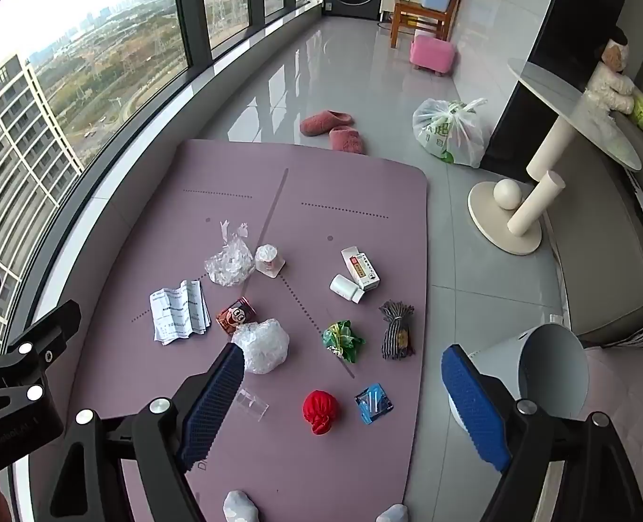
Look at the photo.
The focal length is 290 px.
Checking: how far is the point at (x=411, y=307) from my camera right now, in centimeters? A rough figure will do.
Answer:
Somewhere near 71 centimeters.
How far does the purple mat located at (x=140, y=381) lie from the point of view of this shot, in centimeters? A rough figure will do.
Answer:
Depth: 62 centimeters.
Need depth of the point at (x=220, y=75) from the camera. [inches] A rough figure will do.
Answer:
44 inches or so.
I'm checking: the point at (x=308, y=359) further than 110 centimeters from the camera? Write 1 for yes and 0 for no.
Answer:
0
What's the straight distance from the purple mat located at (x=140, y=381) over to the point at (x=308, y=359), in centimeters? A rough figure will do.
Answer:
Around 47 centimeters.
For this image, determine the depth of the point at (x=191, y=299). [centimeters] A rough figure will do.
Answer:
Roughly 72 centimeters.
